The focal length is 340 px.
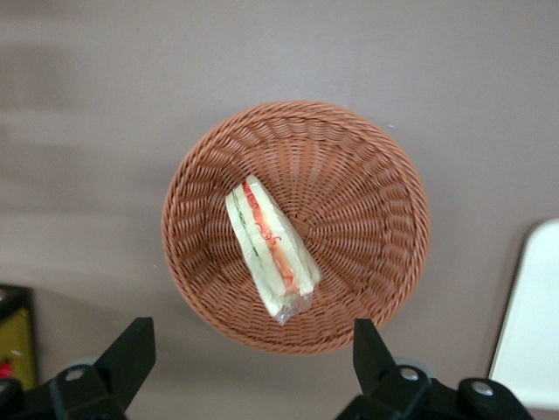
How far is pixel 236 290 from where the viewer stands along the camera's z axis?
1.433 feet

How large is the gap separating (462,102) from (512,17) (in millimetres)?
94

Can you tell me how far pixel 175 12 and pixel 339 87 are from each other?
0.197 m

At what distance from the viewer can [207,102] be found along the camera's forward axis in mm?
391

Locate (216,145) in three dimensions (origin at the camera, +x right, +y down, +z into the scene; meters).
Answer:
(-0.068, -0.072, 0.353)

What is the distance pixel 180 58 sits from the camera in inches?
14.94

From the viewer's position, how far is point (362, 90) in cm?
38.2

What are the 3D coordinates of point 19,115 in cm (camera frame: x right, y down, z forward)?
(-31.3, -11.7, 40.2)

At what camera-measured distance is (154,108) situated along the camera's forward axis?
39.4 centimetres

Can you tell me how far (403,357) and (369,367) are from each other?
1.319 feet

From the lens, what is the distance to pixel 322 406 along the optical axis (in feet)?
1.624

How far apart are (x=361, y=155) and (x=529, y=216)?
0.751 feet

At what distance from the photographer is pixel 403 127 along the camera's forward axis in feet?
1.282

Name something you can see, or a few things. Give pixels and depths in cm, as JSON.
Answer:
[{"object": "basket", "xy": [376, 175], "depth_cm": 38.6}, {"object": "sandwich", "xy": [271, 249], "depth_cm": 33.3}]

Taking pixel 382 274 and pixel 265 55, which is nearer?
pixel 265 55

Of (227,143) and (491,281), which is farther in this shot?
(491,281)

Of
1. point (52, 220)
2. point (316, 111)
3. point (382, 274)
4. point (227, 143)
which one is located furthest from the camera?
point (52, 220)

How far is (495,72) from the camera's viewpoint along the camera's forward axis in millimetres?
373
